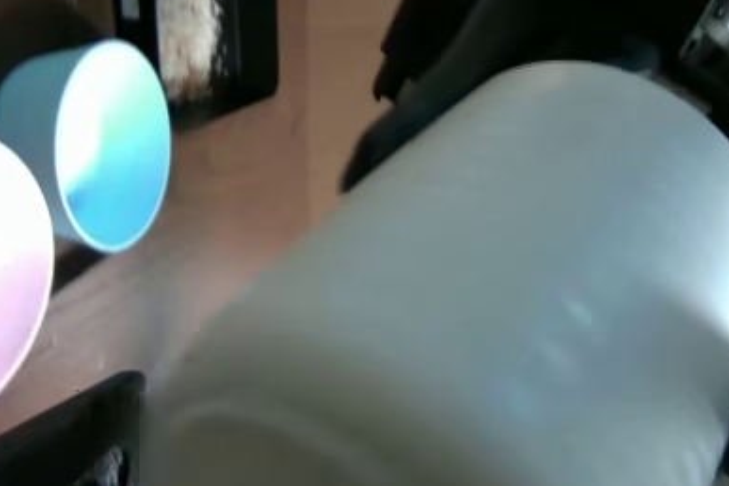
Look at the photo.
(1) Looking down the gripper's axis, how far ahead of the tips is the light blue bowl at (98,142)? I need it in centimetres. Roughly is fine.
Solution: Approx. 30 centimeters.
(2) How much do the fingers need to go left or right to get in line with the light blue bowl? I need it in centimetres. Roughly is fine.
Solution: Left 22 centimeters.
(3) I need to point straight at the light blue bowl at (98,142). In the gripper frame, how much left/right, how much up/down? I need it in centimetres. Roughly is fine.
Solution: Left 22 centimeters / down 7 centimeters.
